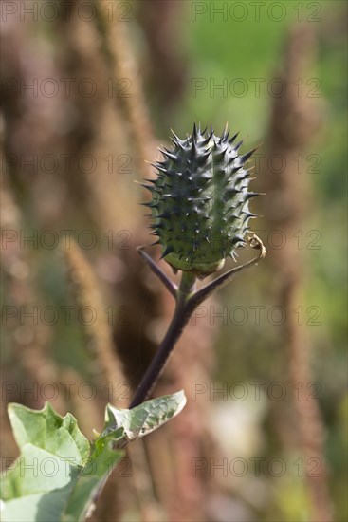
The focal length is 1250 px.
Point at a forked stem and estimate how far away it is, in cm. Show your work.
Position in the image: (184, 313)
Endpoints: (129, 406), (254, 235)
Size in the image = sqrt((254 - 129)^2 + (406 - 235)^2) = 212 px
Actual size ≈ 6.8 cm
Depth = focal length * actual size / size in the image = 1250 * 6.8 / 212 = 40.1 cm
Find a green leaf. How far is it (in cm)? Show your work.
Position in the image: (144, 416)
Endpoints: (100, 434), (185, 401)
Size in the image = sqrt((185 - 100)^2 + (434 - 401)^2) = 91 px
Actual size ≈ 2.8 cm
Depth = focal length * actual size / size in the image = 1250 * 2.8 / 91 = 38.5 cm
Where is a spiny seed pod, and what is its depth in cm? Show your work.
Position in the image: (201, 200)
Endpoints: (195, 272), (210, 128)
Size in the image = sqrt((210 - 195)^2 + (272 - 128)^2) = 145 px
Actual size ≈ 4.8 cm
Depth = focal length * actual size / size in the image = 1250 * 4.8 / 145 = 41.4 cm
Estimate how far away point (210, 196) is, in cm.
41.3
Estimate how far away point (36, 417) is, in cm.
40.8
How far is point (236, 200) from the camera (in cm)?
41.7
